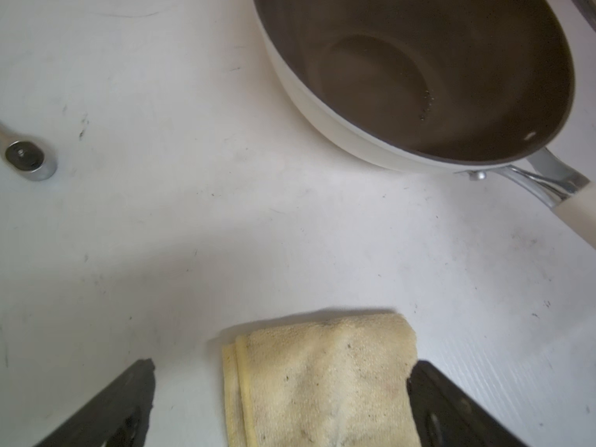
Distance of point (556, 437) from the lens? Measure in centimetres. Somewhere near 23.8 centimetres.
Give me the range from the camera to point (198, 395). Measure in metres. 0.187 metres.
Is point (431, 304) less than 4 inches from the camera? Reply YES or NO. NO.
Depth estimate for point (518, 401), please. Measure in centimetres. I'd estimate 24.0 centimetres.
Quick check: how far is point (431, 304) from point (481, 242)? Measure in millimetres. Somewhere around 92 millimetres.
